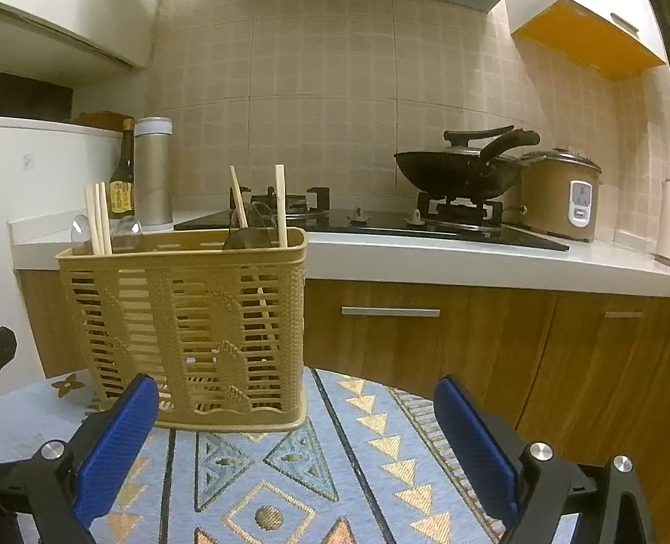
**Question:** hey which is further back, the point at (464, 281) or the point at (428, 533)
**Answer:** point at (464, 281)

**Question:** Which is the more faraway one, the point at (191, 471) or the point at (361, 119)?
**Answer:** point at (361, 119)

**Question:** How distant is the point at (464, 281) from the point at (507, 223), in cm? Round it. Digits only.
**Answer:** 61

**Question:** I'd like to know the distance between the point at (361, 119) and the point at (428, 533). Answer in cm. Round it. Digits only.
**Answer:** 101

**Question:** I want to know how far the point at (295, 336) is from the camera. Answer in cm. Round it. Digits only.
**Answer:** 23

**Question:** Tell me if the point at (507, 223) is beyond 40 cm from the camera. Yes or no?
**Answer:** Yes.

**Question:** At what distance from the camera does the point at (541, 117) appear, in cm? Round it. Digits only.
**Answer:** 94

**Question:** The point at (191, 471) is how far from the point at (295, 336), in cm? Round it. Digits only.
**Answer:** 12

